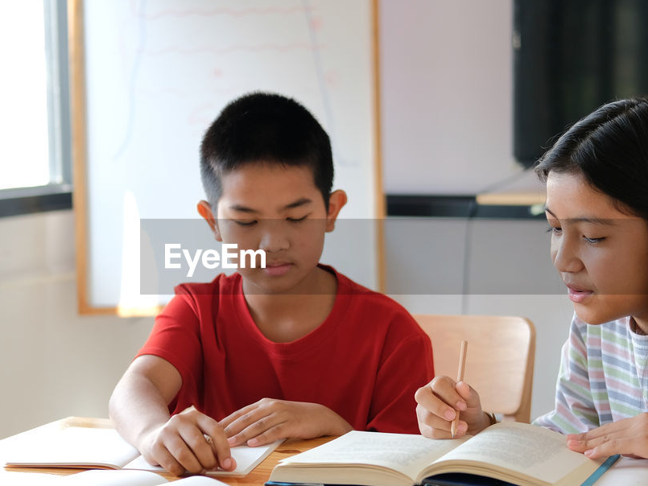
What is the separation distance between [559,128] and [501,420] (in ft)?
4.56

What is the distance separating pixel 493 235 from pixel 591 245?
1550mm

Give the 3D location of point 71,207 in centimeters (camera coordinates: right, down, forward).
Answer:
(-74, -10, 287)

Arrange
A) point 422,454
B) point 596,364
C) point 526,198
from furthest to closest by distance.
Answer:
point 526,198
point 596,364
point 422,454

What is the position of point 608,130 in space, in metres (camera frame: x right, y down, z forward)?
(0.36, -0.14, 1.26)

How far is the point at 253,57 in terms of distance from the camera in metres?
2.52

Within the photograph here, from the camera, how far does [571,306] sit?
269 cm

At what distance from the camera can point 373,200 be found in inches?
97.1

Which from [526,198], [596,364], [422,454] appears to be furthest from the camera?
[526,198]

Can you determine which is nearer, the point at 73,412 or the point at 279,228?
the point at 279,228

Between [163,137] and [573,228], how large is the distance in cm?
155

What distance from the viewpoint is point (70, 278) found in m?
2.79

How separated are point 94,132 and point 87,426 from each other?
4.53 ft

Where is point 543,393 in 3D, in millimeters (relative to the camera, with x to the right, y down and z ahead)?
(605, 416, 2737)

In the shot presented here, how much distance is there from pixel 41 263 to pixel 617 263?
73.7 inches

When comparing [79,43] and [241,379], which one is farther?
[79,43]

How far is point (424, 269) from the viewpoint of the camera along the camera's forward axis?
2880mm

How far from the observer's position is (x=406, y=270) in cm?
290

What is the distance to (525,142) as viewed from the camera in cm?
266

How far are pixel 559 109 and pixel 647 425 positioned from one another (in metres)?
1.62

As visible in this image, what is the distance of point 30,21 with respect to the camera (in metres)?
2.84

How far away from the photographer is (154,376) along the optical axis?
1.44 metres

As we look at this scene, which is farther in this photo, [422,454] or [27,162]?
[27,162]
